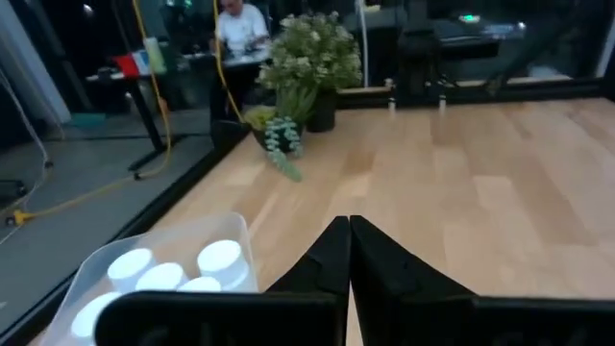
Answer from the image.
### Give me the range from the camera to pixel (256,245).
Roughly 14.7 inches.

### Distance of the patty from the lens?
This image doesn't seem to have a patty in it.

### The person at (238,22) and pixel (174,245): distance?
Roughly 96.1 inches.

